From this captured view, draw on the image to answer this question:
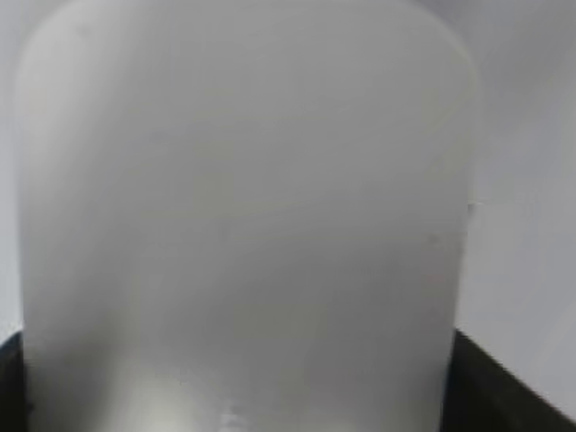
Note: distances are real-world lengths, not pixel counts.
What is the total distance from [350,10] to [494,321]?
0.16 m

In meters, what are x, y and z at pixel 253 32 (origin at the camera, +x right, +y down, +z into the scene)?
(-0.005, -0.025, 0.098)

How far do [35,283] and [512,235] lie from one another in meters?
0.16

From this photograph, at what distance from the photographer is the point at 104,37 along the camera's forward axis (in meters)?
0.10

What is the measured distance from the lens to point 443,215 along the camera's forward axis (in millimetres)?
106

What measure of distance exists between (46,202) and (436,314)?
0.06 metres

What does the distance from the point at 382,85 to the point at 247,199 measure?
0.081 ft

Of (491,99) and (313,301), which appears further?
(491,99)

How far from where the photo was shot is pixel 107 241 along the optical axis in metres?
0.10

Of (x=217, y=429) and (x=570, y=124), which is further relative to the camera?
(x=570, y=124)

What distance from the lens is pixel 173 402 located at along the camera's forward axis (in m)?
0.11

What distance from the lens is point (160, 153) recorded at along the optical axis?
3.96 inches

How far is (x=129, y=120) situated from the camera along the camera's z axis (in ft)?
0.32

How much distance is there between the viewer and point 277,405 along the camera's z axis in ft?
0.36

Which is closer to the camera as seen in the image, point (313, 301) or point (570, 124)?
point (313, 301)

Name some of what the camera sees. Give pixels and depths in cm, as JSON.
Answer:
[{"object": "eraser", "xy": [243, 193], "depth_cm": 10.3}]

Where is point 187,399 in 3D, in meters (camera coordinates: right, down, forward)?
(-0.015, 0.028, 0.109)

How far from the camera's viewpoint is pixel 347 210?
0.343 ft
